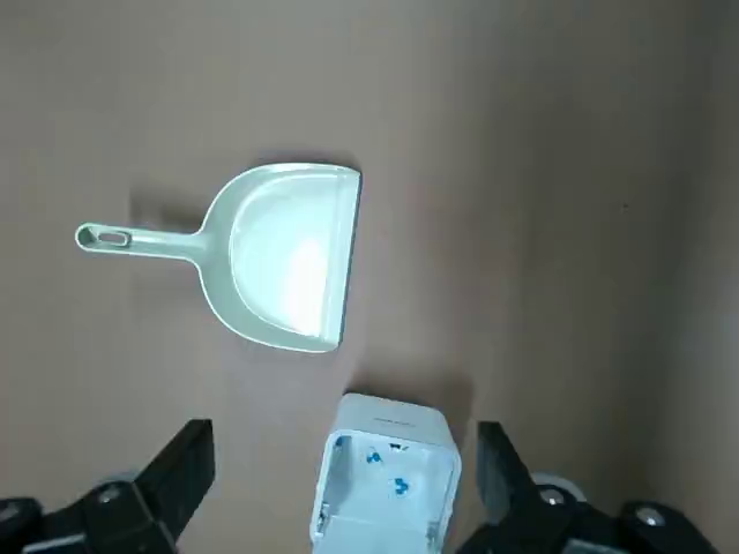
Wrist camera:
point column 537, row 44 depth estimate - 53.2 cm
depth reading for point column 337, row 311 - 58.1 cm
distance from camera to point column 232, row 278 - 57.9 cm
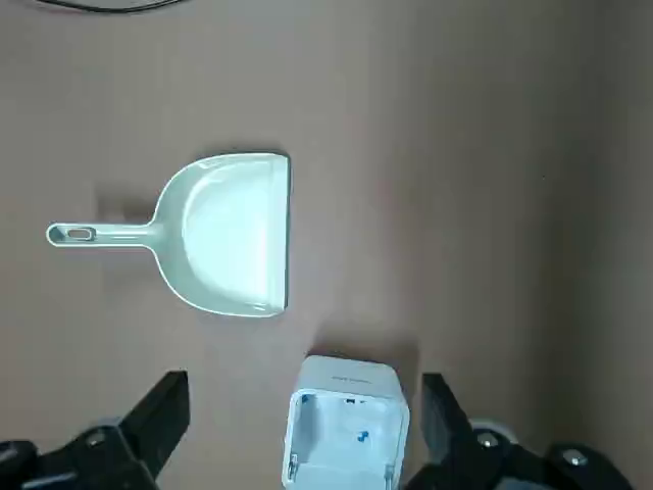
point column 523, row 311 depth estimate - 58.8 cm
depth reading for point column 249, row 17 - 53.7 cm
distance from camera to point column 555, row 239 - 57.1 cm
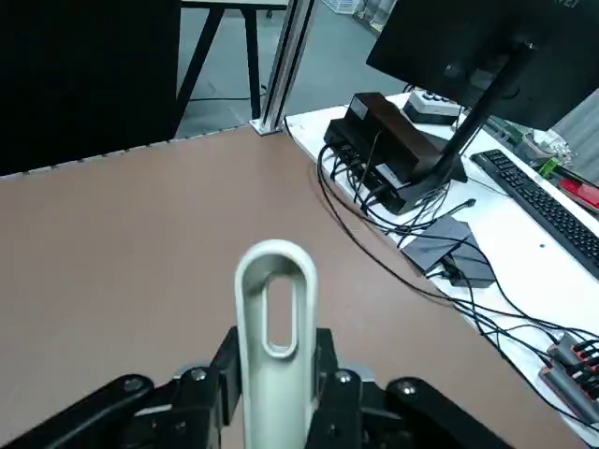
point column 191, row 337 depth estimate - 48.9 cm
depth reading for point column 395, row 35 - 76.6 cm
distance from camera to point column 57, row 419 - 8.9 cm
